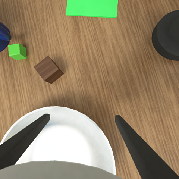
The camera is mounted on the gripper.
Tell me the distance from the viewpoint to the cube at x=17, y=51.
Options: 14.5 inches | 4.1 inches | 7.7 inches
7.7 inches
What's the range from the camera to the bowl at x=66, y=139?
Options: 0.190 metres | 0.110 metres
0.190 metres
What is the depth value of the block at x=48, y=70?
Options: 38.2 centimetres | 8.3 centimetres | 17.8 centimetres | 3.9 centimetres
17.8 centimetres
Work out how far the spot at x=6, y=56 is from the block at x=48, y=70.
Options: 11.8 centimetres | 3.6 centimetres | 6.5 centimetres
11.8 centimetres
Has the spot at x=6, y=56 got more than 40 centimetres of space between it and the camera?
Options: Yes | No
No
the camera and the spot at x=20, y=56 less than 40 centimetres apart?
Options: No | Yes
Yes
